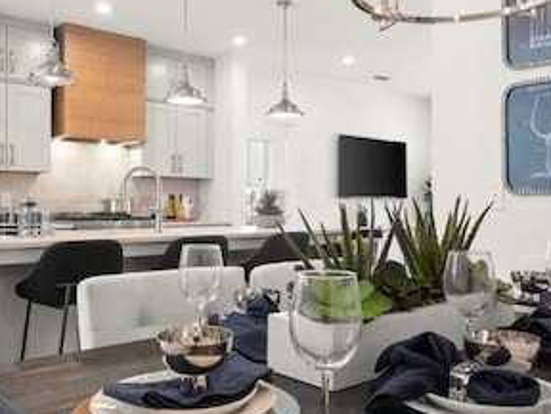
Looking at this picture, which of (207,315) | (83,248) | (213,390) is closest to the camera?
(213,390)

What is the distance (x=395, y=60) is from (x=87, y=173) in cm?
346

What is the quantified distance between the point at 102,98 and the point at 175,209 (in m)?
1.38

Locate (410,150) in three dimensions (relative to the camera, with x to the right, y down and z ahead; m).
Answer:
(1.91, -0.81, 8.44)

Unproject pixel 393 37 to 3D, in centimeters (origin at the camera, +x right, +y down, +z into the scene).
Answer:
(111, -161, 562)

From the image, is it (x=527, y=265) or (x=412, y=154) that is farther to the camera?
(x=412, y=154)

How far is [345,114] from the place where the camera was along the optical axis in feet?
24.5

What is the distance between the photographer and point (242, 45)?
5778mm

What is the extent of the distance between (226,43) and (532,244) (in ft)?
12.8

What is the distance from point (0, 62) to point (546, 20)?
13.7 ft

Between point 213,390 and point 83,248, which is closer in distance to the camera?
point 213,390

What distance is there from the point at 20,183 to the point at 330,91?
12.4ft

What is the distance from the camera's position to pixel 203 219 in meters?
6.36

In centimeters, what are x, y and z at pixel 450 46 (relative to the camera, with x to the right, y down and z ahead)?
(85, -78, 289)

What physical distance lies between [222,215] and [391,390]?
534 centimetres

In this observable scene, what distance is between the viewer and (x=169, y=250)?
295 centimetres

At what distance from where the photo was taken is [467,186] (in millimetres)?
2824

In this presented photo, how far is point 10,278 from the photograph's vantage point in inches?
118

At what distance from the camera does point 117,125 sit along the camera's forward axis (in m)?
5.34

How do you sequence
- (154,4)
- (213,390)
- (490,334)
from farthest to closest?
1. (154,4)
2. (490,334)
3. (213,390)

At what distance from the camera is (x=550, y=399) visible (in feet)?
2.98

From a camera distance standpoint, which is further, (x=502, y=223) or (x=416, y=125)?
(x=416, y=125)

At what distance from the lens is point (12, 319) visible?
305 cm
